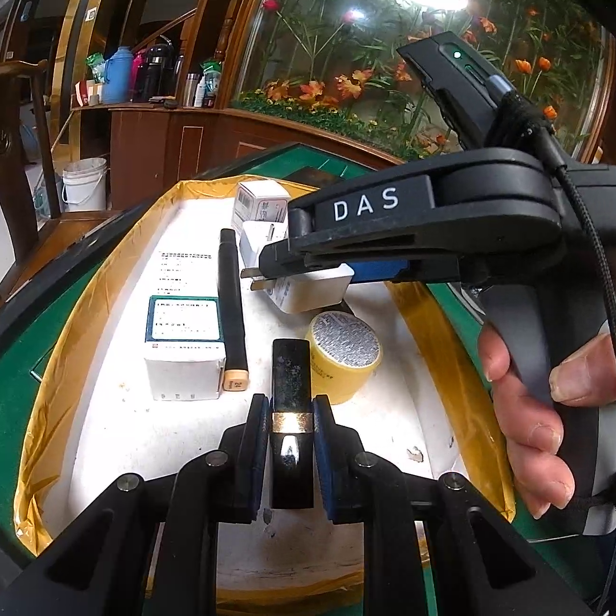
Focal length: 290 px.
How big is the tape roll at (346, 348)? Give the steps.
Physical size: about 4.7 cm
Edge pixels: (340, 310), (350, 399)
Size in the image = sqrt((350 - 340)^2 + (399 - 310)^2) = 90 px
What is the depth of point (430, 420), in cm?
14.7
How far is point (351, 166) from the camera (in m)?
0.59
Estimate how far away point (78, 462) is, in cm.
9.0
